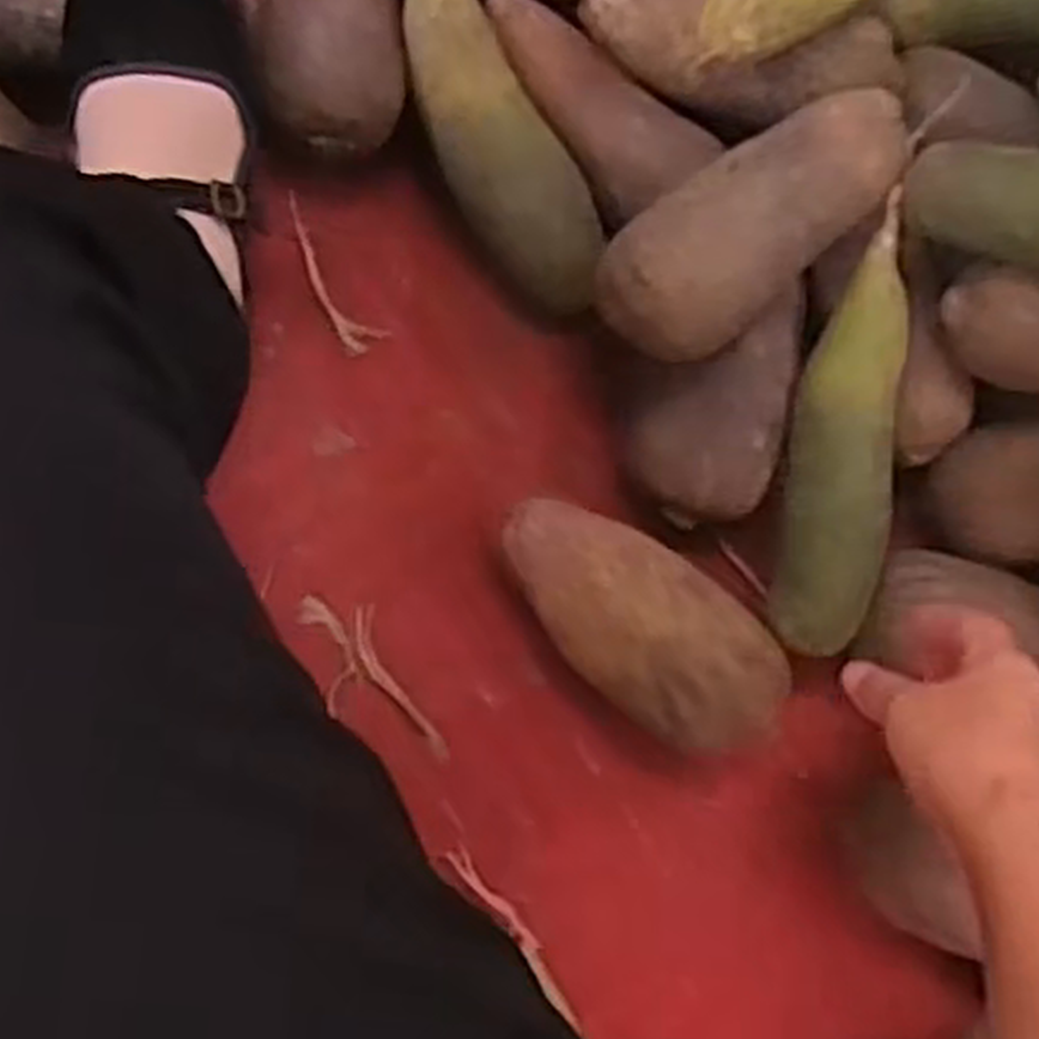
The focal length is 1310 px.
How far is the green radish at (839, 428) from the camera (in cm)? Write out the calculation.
Opposite edges: (893, 195), (827, 658)
Actual span ≈ 23.1 cm
Span in pixels = √((893 − 827)² + (658 − 195)²) = 468 px
Distance from the camera = focal length × actual span / span in pixels = 1310 × 23.1 / 468 = 64.7 cm
